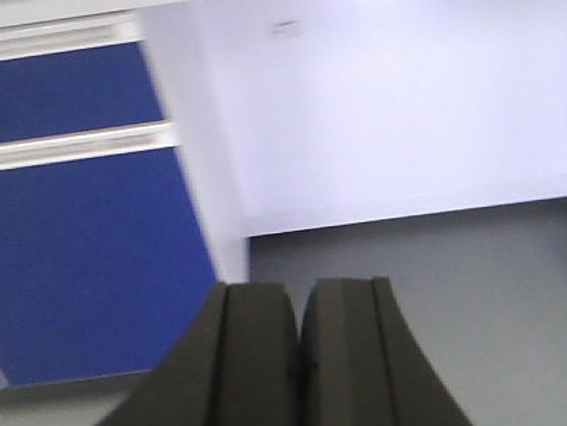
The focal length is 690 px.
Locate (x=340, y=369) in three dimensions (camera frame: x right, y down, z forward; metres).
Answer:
(0.008, 0.021, 0.093)

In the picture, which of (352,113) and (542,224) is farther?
(542,224)

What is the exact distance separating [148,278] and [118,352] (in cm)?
16.8

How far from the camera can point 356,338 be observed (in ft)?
0.325

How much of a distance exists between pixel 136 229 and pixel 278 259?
1.557ft

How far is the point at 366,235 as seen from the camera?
136.7 centimetres

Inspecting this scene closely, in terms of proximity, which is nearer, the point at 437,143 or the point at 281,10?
the point at 281,10

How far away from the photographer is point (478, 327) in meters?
1.159

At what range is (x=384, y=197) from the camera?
52.66 inches

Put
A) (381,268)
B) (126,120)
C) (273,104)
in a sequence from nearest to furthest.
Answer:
(126,120) < (273,104) < (381,268)

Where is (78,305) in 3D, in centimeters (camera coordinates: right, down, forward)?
(-29.4, 13.2, 101.8)

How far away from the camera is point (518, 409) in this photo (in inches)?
41.05

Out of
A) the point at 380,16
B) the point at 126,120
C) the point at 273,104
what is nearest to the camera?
the point at 126,120

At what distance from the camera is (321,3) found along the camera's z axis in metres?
1.074

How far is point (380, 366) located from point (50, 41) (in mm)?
739

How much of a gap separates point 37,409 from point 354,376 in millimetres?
1241

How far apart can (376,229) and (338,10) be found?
0.475m

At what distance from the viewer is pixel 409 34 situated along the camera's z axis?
111.3 centimetres

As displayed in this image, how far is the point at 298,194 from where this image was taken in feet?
4.360

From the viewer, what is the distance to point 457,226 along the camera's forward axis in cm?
134.4

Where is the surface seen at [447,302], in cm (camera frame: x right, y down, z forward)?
(28.7, 15.5, 121.0)

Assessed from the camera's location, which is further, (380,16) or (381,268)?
(381,268)

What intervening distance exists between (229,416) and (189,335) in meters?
0.015
